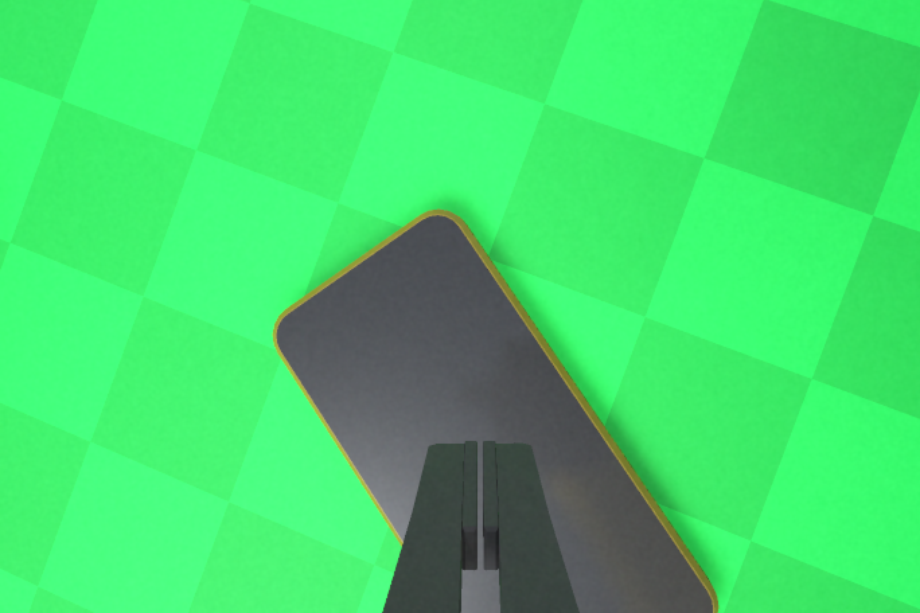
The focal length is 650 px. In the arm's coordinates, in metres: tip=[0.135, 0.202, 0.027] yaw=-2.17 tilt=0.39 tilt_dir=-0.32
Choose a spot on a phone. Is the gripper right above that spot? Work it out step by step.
Phone: at (478, 375)
Going straight down, the gripper lands at: (509, 380)
Offset right in the picture ~ -0.011 m
Offset up in the picture ~ 0.001 m
Picture right, in the arm's axes = (cos(yaw), sin(yaw)) = (cos(-2.17), sin(-2.17)) = (-0.564, -0.826)
Picture up, in the arm's axes = (-sin(yaw), cos(yaw)) = (0.826, -0.564)
Move = offset right * picture right + offset up * picture up = -0.011 * (-0.564, -0.826) + 0.001 * (0.826, -0.564) = (0.007, 0.009) m
New position = tip + move = (0.135, 0.202) + (0.007, 0.009) = (0.142, 0.211) m
Distance to move = sqrt(0.007**2 + 0.009**2) = 0.011 m
Lined up (within 0.02 m)? 0.011 < 0.02, so yes
